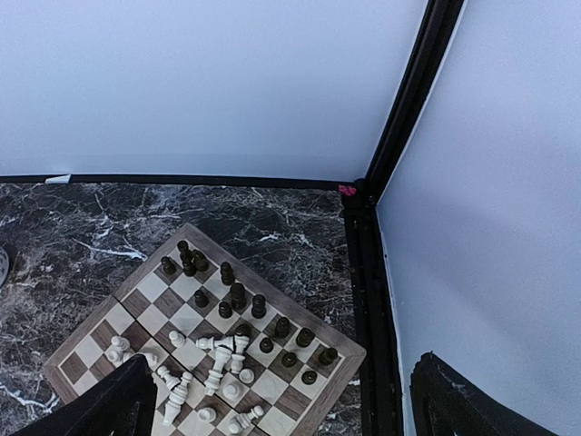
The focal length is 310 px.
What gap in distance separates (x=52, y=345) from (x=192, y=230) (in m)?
0.261

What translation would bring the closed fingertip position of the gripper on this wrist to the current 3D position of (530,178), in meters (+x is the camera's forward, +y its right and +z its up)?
(0.099, 0.198, 0.084)

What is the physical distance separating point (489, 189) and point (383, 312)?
0.238 meters

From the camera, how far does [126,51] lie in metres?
0.322

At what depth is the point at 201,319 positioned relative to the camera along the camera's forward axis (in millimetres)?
339

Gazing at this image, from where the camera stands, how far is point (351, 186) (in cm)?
51.7

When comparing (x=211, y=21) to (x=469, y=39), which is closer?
(x=469, y=39)

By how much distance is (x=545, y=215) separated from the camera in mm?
176

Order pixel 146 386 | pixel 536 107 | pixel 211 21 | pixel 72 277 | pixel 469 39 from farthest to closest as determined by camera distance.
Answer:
1. pixel 72 277
2. pixel 211 21
3. pixel 469 39
4. pixel 536 107
5. pixel 146 386

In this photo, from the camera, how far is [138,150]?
0.461 metres

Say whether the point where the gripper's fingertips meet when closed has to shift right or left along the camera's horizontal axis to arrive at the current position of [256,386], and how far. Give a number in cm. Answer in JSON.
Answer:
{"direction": "left", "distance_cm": 2.8}

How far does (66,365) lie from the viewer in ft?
0.932

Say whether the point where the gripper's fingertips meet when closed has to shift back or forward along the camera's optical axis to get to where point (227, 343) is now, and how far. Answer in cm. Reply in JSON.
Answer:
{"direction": "forward", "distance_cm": 21.8}

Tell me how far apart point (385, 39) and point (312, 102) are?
0.427 feet

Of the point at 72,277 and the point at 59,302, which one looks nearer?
the point at 59,302

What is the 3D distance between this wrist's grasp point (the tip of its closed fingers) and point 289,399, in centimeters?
24.6

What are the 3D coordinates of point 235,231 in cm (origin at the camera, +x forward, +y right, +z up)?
(44.2, -6.6, -1.8)

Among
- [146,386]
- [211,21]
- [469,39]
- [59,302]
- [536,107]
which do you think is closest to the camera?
[146,386]

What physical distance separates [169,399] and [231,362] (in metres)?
0.082

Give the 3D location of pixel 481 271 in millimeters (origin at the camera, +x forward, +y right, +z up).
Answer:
(253, 190, -50)

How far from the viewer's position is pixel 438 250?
33.5 cm

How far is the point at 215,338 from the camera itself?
32.8 centimetres

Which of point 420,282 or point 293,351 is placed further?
point 420,282

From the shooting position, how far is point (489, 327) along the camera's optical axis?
0.227 m

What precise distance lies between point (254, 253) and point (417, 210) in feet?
0.755

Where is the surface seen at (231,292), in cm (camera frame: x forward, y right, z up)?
(32.1, -5.3, -7.8)

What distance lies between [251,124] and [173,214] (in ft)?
0.577
